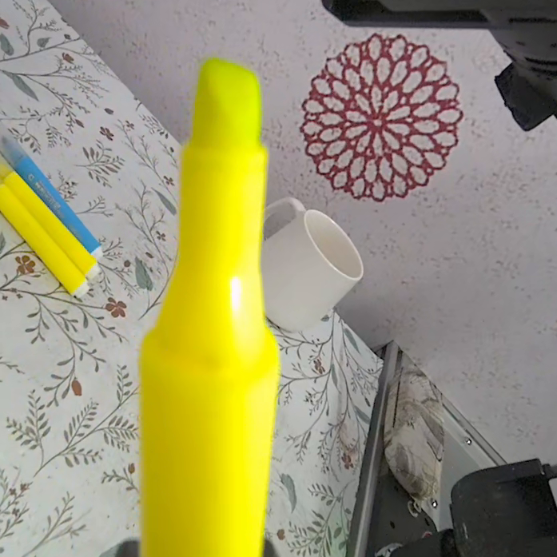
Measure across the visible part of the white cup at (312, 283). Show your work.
Physical size ≈ 11.3 cm
Edges: (312, 209), (312, 325)
Apparent size = 325 − 209 = 116 px
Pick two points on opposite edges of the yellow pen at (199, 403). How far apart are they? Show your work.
Physical size ≈ 1.5 cm
Edges: (140, 403), (275, 403)
Apparent size = 275 − 140 = 135 px
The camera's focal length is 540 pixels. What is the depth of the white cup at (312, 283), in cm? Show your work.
Distance from the camera = focal length × physical size ÷ apparent size = 540 × 11.3 ÷ 116 = 52.6 cm
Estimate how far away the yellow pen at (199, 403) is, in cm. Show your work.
Distance from the camera = focal length × physical size ÷ apparent size = 540 × 1.5 ÷ 135 = 6.0 cm
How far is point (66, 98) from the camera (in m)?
0.52
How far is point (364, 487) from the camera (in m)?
0.48
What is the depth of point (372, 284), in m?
0.68
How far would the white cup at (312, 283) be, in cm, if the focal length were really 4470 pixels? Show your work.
Distance from the camera = focal length × physical size ÷ apparent size = 4470 × 11.3 ÷ 116 = 435.4 cm
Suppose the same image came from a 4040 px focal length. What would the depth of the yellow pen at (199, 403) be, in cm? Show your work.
Distance from the camera = focal length × physical size ÷ apparent size = 4040 × 1.5 ÷ 135 = 44.9 cm
